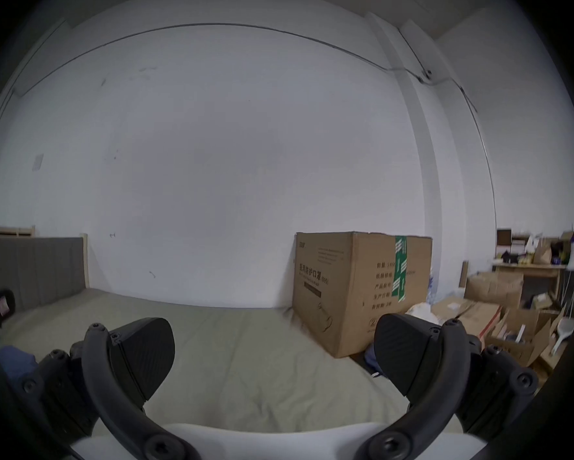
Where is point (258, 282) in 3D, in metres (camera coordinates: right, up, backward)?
(-0.179, -0.336, -1.137)

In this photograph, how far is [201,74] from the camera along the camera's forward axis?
1.023m

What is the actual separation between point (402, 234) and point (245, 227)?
4.573 feet

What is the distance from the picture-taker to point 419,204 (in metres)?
1.647

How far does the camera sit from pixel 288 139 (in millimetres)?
1209

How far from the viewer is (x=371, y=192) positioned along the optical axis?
1.408 metres

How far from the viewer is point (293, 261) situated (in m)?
1.205

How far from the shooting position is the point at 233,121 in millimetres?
1104

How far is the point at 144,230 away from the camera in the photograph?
0.935 m

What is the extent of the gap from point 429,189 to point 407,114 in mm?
977

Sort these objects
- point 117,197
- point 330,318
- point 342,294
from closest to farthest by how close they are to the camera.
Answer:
point 342,294
point 330,318
point 117,197

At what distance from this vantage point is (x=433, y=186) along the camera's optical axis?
1.557m

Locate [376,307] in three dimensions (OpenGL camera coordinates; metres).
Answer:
(0.359, -0.307, -0.640)

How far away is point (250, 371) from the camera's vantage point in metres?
0.494

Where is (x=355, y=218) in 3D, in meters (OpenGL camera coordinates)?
(0.529, 0.088, -1.352)

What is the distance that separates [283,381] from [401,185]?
180.0 centimetres

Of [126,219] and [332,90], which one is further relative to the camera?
[332,90]

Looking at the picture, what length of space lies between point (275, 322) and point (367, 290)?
53.8 centimetres

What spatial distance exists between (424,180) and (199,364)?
2.395 meters

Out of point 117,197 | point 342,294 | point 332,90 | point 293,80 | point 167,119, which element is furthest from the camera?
point 332,90

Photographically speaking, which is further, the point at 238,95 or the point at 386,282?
the point at 238,95

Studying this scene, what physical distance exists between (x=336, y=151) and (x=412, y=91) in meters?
1.682

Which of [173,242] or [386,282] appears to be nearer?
[386,282]
